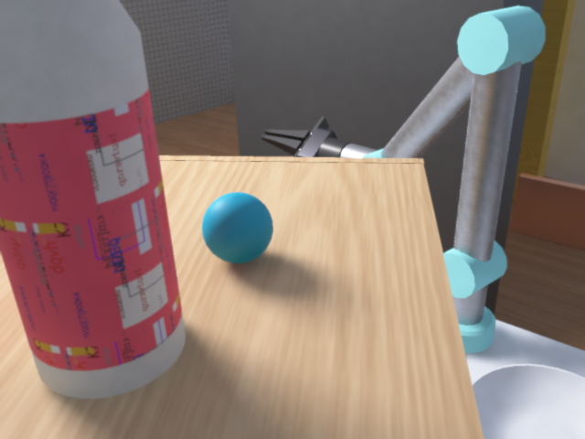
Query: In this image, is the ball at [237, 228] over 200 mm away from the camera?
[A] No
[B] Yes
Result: B
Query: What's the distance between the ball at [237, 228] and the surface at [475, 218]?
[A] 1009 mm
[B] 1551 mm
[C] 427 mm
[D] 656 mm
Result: C
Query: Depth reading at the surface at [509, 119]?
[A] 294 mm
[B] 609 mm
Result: B
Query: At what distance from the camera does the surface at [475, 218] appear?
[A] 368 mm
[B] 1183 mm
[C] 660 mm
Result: C
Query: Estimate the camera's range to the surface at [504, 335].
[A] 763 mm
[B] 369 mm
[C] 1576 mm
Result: A
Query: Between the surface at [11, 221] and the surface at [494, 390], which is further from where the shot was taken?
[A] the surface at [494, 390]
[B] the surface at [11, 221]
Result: A
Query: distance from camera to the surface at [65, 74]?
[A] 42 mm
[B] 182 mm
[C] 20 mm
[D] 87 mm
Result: B
